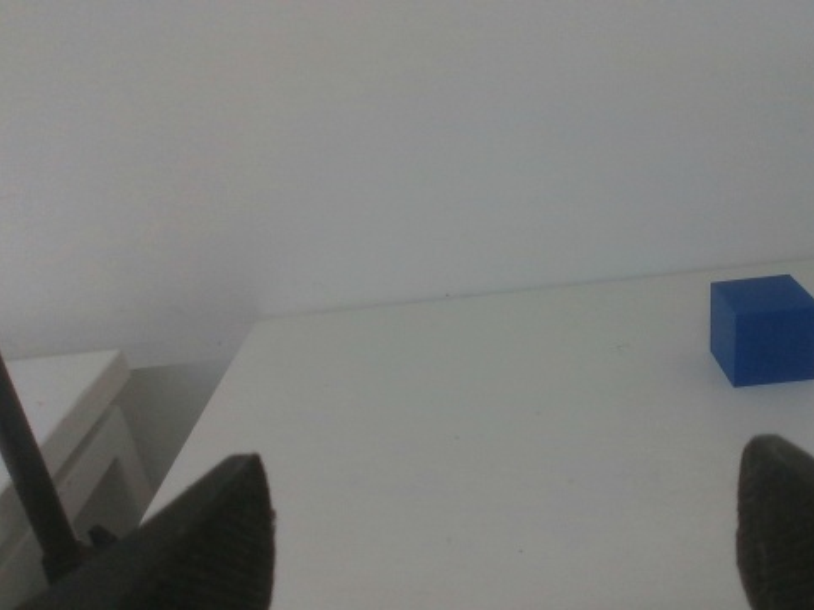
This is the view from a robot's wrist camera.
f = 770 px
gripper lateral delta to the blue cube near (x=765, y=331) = right 0.16 meters
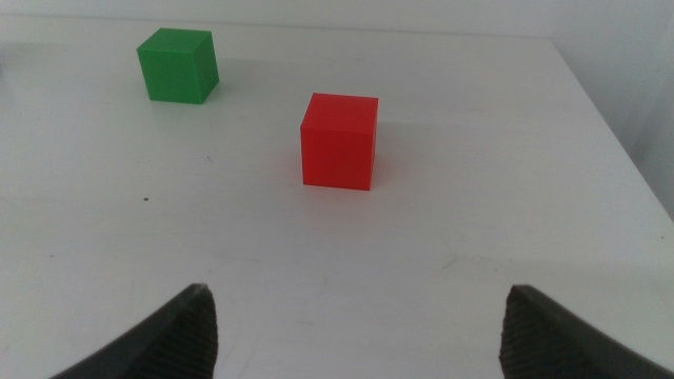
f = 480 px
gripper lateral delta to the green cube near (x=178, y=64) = left 0.15 meters
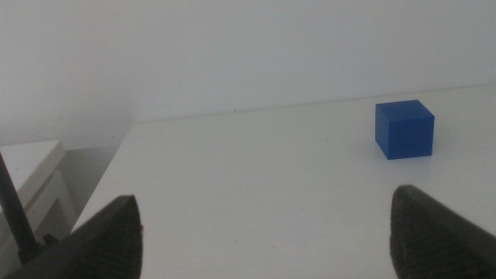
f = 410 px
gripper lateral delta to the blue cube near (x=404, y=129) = right 0.16 meters
